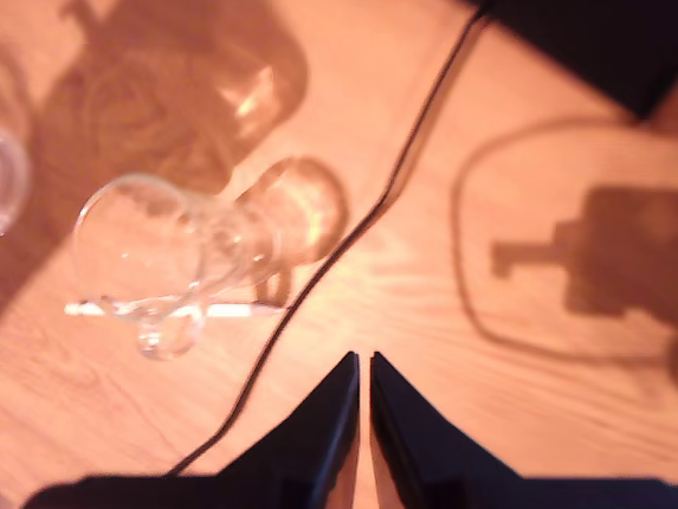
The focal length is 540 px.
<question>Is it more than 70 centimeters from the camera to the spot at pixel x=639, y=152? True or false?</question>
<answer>False</answer>
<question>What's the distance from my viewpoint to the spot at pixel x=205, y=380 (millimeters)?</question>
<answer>352 millimeters</answer>
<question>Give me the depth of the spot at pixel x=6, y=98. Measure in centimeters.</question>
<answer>37.6 centimeters</answer>
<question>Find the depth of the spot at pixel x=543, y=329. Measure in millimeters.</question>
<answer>303 millimeters</answer>
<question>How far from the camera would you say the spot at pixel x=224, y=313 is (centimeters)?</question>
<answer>34.2 centimeters</answer>
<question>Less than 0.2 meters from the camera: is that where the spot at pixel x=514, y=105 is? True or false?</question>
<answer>False</answer>
